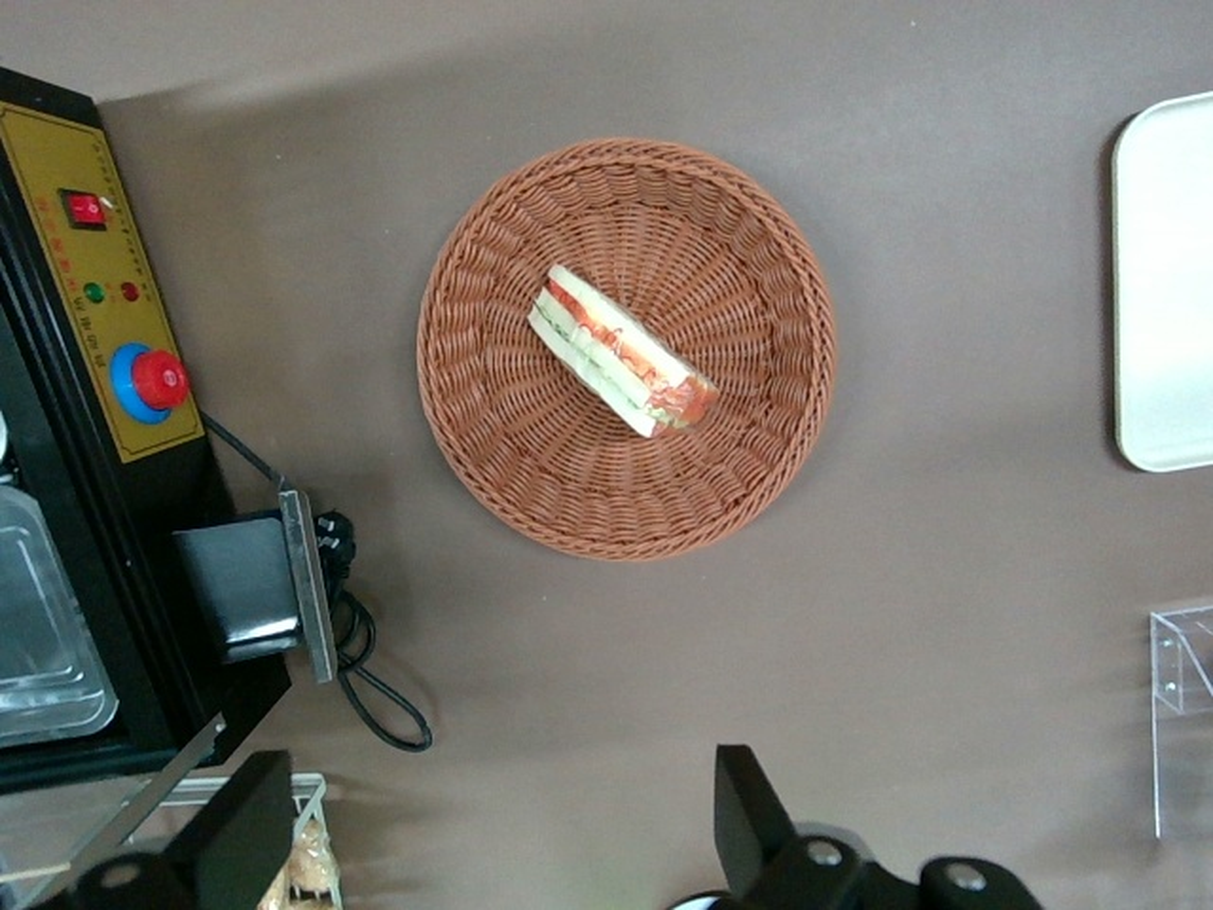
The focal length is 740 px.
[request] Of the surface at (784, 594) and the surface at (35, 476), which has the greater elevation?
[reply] The surface at (35, 476) is higher.
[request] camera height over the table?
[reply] It's 57.2 centimetres up.
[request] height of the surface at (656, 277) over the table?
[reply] Its height is 2.0 centimetres.
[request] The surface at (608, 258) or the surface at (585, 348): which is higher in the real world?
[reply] It's the surface at (585, 348).
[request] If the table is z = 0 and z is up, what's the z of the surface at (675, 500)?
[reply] It's 2.6 centimetres up.
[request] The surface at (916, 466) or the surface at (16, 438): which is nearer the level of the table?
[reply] It's the surface at (916, 466).
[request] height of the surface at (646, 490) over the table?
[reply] It's 1.6 centimetres up.
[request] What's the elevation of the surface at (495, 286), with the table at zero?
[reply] Its height is 1.8 centimetres.
